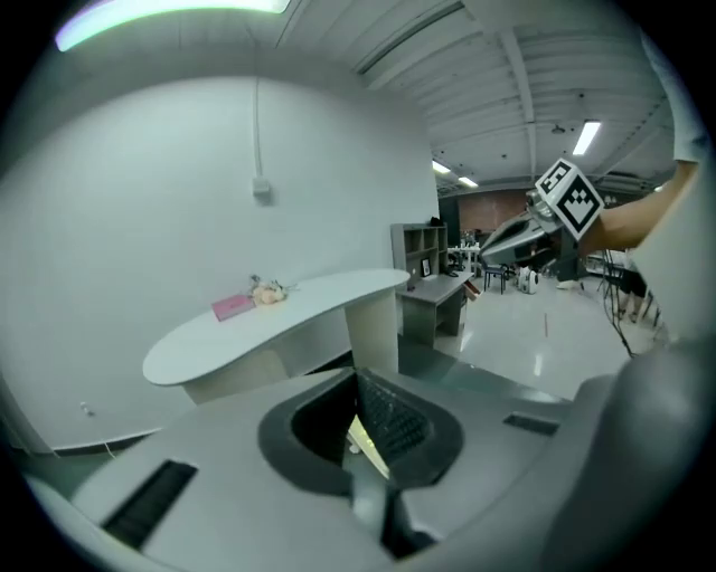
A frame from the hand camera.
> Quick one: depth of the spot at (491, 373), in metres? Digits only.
0.910
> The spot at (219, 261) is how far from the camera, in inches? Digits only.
27.9
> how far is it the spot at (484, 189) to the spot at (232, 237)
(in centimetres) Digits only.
714.0
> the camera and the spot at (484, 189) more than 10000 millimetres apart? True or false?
false
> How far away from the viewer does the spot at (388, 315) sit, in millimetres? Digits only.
821
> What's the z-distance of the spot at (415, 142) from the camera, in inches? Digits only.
58.9
